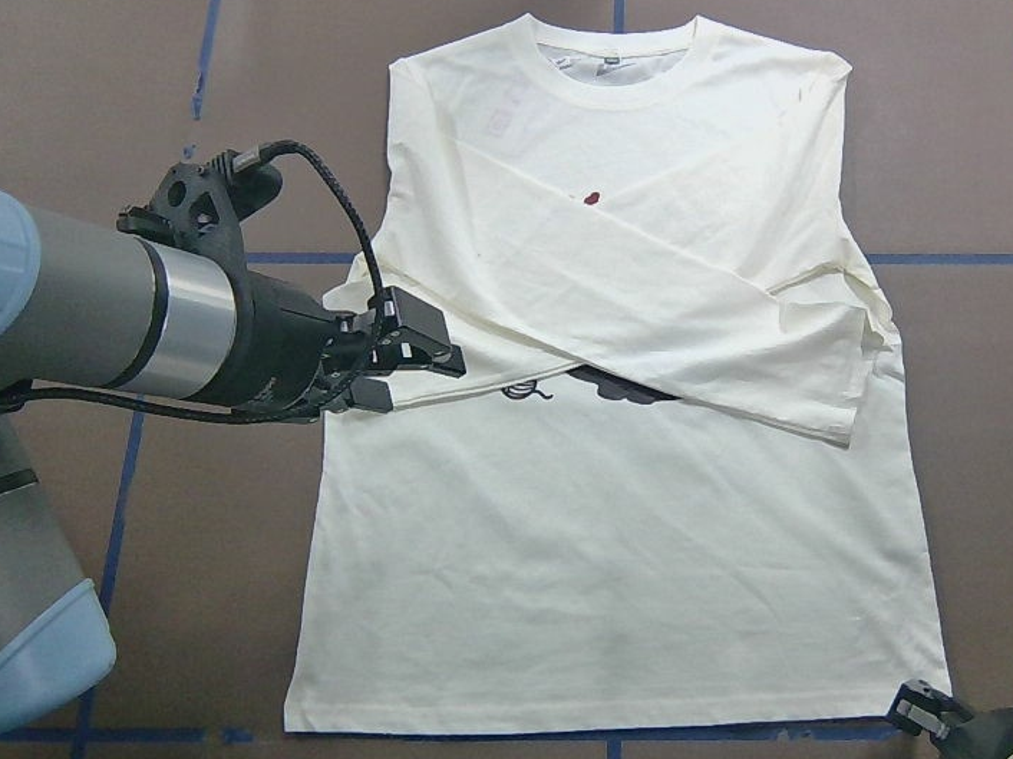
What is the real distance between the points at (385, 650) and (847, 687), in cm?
35.6
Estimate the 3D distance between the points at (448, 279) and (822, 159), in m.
0.359
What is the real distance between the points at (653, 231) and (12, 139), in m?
0.605
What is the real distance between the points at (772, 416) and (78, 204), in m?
0.654
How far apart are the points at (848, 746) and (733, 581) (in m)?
0.149
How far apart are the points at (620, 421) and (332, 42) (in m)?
0.482
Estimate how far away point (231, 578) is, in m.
0.794
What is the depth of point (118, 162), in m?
0.931
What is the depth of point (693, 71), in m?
0.972
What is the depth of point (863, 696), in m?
0.765
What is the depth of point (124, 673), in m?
0.765
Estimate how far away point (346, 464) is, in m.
0.826
